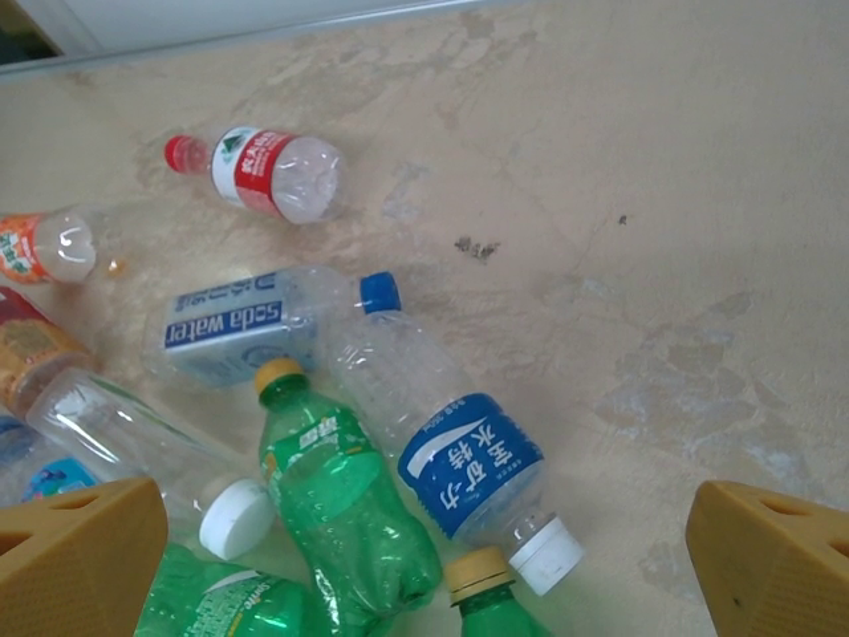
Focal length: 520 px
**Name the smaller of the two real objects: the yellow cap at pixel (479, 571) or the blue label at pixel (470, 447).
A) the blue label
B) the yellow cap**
B

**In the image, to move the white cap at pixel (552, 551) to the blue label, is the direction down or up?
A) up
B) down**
A

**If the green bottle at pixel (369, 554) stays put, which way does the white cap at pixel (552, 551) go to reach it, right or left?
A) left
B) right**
A

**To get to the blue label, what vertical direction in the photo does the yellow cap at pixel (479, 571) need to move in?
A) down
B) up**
B

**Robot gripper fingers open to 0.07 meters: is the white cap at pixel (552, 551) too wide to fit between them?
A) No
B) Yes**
A

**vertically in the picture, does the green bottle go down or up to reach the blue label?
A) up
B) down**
A

